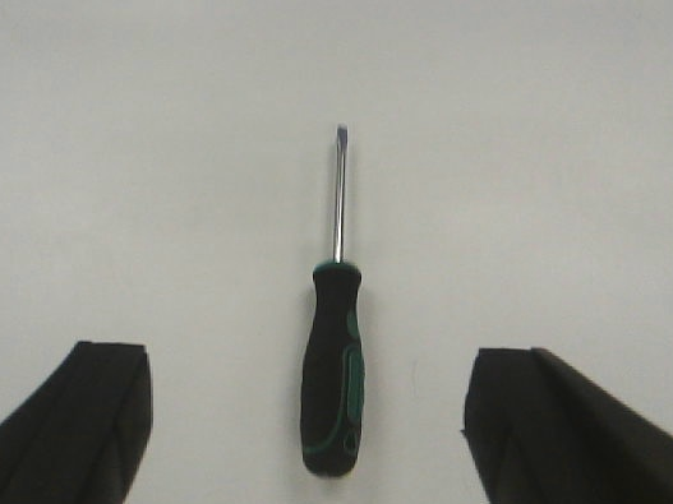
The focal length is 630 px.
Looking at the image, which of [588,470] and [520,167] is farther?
[520,167]

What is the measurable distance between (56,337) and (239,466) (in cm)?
12.3

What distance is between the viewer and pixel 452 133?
39.8 cm

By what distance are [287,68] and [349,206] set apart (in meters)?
0.116

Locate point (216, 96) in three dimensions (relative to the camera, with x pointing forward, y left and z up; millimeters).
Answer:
(415, 80, 104)

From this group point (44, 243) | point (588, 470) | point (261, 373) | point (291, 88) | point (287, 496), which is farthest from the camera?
point (291, 88)

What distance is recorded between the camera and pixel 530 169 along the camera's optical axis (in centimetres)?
38.6

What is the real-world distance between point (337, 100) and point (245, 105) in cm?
6.1

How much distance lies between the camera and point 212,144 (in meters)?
0.398

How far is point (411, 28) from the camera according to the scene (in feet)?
1.438

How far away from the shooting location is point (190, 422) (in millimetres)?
323

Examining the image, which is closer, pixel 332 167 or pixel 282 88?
pixel 332 167

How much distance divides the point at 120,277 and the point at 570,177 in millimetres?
270

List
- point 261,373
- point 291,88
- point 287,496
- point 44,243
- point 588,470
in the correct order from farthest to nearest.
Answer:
point 291,88 > point 44,243 > point 261,373 > point 287,496 > point 588,470

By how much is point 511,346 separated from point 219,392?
152 mm

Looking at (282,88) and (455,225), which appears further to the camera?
(282,88)

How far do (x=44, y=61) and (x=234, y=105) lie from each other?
14.2cm

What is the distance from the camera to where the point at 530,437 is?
3.63 inches

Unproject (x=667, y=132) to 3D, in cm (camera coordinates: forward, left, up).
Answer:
(39.5, -20.3, 7.4)

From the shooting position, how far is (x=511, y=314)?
0.346 m

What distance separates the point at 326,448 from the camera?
29.6cm

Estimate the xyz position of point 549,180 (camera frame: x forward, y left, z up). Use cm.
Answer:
(38.2, -12.7, 4.3)

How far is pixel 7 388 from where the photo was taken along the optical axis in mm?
331
